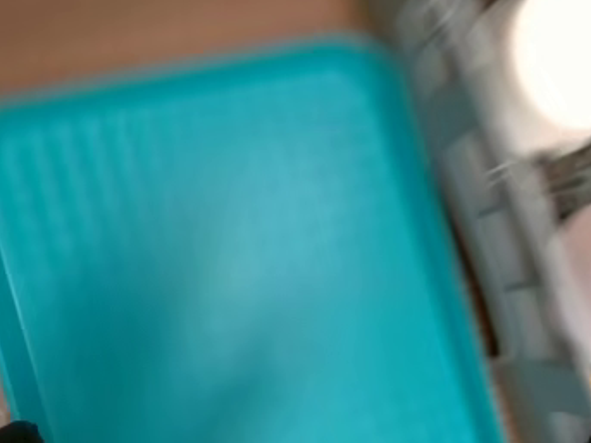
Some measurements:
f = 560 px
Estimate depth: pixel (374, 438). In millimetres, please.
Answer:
About 381 mm
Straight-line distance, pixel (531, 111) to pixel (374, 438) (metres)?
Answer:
About 0.24 m
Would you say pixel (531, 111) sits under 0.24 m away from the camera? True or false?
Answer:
False
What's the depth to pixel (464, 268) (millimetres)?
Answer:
About 403 mm
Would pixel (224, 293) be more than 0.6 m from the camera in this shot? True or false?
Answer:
False
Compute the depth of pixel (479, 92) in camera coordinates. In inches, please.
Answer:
About 13 in
